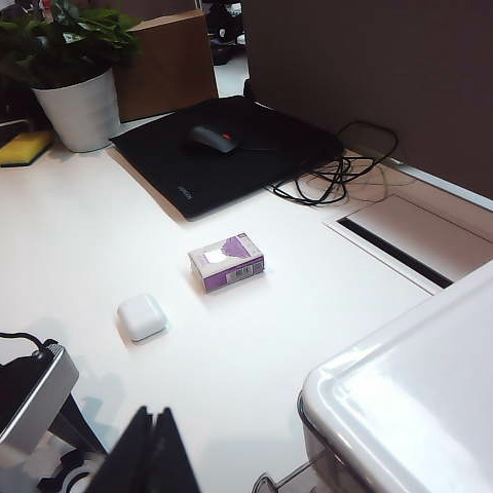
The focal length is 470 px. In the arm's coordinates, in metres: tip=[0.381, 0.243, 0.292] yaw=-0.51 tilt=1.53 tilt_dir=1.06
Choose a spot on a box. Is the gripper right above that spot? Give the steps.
Box: at (229, 261)
Going straight down, the gripper lands: below the picture
Error right in the picture ≈ 0.006 m
Error up in the picture ≈ 0.368 m
Picture right, in the arm's axes = (cos(yaw), sin(yaw)) = (cos(-0.51), sin(-0.51)) = (0.873, -0.488)
Picture up, in the arm's axes = (-sin(yaw), cos(yaw)) = (0.488, 0.873)
Move = error right * picture right + error up * picture up = 0.006 * (0.873, -0.488) + 0.368 * (0.488, 0.873) = (0.185, 0.318) m
Target = tip + move = (0.381, 0.243) + (0.185, 0.318) = (0.566, 0.561) m
Length of the move = sqrt(0.185^2 + 0.318^2) = 0.368 m
Lined up (within 0.02 m)? 0.368 >= 0.02, so no
